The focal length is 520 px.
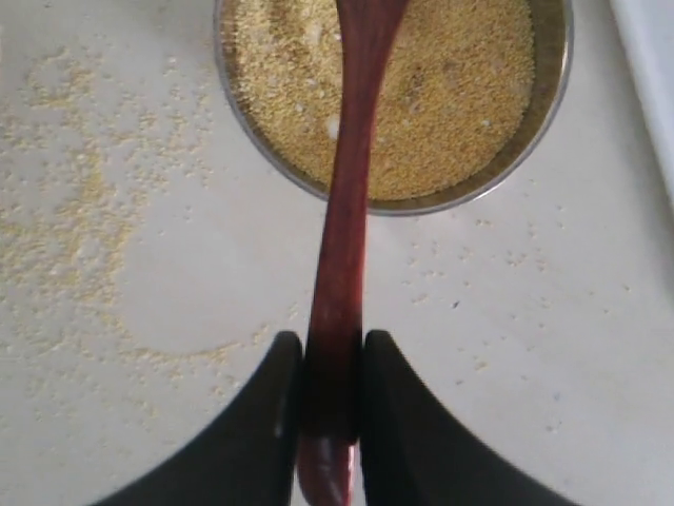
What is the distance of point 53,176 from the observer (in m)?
0.267

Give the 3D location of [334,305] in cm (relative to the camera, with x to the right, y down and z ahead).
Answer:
(0.0, 1.6, 10.9)

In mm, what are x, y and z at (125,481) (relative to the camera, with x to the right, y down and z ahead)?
(-115, 138, 290)

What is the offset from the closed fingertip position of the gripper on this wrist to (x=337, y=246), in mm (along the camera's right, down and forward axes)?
(1, -29, -9)

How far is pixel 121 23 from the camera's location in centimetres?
25.8

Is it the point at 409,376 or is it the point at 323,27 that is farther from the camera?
the point at 323,27

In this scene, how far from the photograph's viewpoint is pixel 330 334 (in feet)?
0.352

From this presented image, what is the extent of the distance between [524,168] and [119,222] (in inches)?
8.36

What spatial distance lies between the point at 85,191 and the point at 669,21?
0.308 meters

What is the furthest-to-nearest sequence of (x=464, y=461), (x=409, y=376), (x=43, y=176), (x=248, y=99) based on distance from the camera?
(x=43, y=176)
(x=248, y=99)
(x=409, y=376)
(x=464, y=461)

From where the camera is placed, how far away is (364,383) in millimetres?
101

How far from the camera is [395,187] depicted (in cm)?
22.4

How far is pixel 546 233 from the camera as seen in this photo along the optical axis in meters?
0.276

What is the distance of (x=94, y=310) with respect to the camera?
10.89 inches

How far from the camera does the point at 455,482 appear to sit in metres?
0.064

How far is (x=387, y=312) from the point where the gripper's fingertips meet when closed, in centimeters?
16.2

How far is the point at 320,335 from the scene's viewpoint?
0.108 meters

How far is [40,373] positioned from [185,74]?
0.579 ft

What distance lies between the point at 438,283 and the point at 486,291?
0.085 ft

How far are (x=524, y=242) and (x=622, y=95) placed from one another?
0.089m

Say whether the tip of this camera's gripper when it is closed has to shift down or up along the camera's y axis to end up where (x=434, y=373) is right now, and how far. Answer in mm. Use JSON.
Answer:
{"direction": "down", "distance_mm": 46}

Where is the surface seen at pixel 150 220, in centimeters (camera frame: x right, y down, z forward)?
(-9.6, -0.5, 27.1)

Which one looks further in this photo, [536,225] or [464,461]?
[536,225]

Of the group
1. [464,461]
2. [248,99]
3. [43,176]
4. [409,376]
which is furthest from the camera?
[43,176]

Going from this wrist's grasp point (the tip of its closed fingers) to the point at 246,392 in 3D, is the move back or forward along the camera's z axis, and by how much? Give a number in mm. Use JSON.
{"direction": "back", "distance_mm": 32}

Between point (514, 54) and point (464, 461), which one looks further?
point (514, 54)

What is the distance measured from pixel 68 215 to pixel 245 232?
0.091 m
